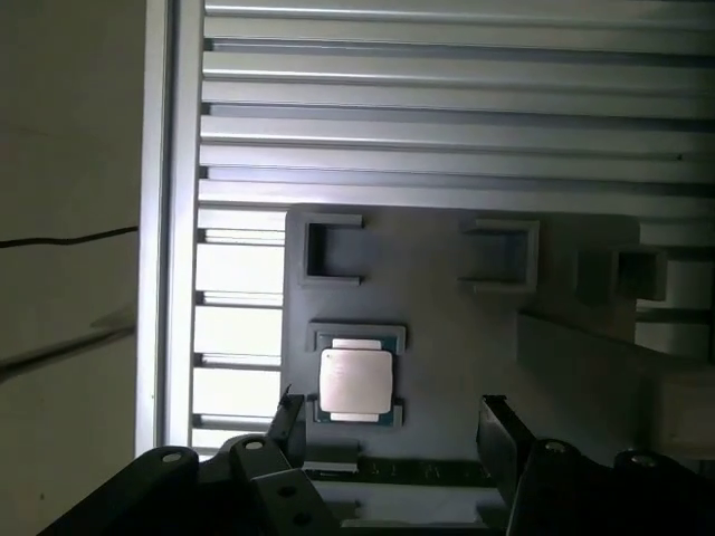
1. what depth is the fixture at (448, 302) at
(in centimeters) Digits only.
27.0
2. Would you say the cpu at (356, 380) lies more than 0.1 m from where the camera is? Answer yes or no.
Yes.
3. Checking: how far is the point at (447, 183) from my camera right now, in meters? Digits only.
0.275
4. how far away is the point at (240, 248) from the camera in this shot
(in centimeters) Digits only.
27.7
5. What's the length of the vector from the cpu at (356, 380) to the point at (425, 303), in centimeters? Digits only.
6.2
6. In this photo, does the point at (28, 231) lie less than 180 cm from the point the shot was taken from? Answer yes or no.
Yes.
